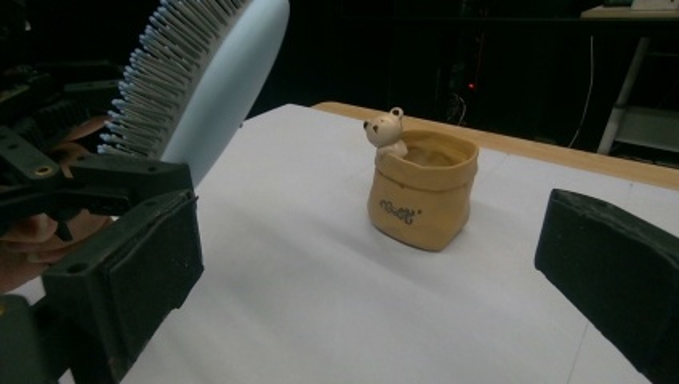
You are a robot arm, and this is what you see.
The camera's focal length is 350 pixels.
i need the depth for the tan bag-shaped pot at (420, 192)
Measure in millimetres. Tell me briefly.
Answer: Estimated at 252 mm.
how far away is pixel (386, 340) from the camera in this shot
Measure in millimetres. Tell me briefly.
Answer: I'd say 213 mm.
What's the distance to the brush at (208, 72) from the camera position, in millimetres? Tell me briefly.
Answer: Looks like 121 mm.
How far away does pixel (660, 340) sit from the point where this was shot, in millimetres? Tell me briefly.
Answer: That's 63 mm.
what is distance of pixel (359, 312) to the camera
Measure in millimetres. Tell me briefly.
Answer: It's about 233 mm away.
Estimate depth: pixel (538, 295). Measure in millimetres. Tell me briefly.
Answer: Pixel (538, 295) sits about 234 mm away.
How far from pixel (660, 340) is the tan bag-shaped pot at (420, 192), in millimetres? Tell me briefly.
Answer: Close to 192 mm.
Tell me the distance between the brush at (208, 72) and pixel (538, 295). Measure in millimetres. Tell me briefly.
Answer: It's about 241 mm.
